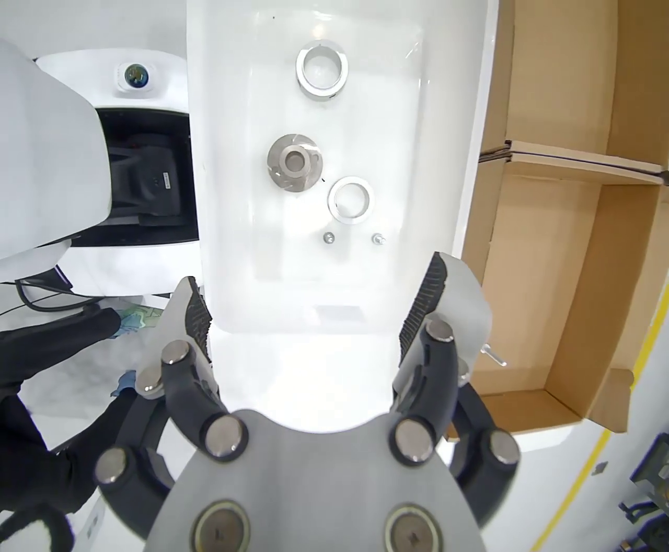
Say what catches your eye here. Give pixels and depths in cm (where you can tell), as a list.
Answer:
- flanged metal hub (294, 161): 24.1 cm
- metal ring (322, 70)

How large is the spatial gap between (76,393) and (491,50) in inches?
68.85

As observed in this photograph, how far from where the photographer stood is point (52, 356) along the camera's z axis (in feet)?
2.17

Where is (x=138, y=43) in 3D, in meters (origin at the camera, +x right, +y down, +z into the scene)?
(-0.575, -0.716, 0.742)

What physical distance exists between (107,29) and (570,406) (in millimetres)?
1480

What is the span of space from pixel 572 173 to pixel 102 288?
36.35 inches

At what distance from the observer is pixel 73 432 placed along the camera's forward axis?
3.810ft

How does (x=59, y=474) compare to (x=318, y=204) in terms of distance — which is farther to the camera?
(x=59, y=474)

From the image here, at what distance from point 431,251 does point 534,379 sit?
276 mm

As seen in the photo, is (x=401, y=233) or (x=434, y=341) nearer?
(x=434, y=341)

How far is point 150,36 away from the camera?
0.74 meters

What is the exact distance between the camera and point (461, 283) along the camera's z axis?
95 millimetres

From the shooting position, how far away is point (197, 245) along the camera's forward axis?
1.973 ft

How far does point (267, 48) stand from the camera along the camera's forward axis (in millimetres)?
230

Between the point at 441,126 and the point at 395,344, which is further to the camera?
the point at 395,344

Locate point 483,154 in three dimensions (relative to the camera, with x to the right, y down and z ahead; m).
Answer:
(0.157, -0.108, 0.231)

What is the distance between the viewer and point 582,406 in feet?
1.00

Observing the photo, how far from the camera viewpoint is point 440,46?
23.5 centimetres
